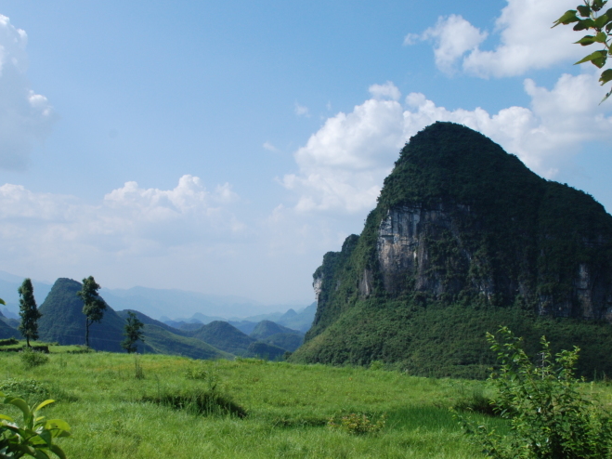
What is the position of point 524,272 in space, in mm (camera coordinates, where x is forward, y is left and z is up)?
(70342, -31277, -6289)

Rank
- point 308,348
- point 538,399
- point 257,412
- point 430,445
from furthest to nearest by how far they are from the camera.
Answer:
point 308,348 → point 257,412 → point 430,445 → point 538,399

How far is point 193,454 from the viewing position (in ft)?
22.3

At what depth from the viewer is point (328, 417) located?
12.6 m

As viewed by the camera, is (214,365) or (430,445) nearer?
(430,445)

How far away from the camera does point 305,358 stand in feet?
226

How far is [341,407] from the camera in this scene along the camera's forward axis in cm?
1442

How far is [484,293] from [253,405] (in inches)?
2485

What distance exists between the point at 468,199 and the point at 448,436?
70738 millimetres

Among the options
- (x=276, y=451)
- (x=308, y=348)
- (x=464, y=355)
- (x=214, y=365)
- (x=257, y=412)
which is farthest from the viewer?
(x=308, y=348)

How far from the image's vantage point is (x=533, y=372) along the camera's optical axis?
12.1ft

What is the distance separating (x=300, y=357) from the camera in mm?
70331

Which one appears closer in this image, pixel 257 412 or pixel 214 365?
pixel 257 412

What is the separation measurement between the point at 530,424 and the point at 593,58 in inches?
111

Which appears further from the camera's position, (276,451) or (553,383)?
(276,451)

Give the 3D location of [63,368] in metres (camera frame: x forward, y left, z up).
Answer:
(16.48, 8.31, -4.78)

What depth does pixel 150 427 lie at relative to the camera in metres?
8.22

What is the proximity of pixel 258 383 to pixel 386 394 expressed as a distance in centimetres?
483

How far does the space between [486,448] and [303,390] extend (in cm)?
1420

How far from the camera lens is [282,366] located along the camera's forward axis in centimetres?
2327

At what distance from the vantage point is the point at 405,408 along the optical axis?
49.7 feet

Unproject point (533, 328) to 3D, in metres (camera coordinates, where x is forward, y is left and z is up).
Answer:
(63.24, -29.42, -12.88)

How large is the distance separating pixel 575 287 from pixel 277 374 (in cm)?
6015
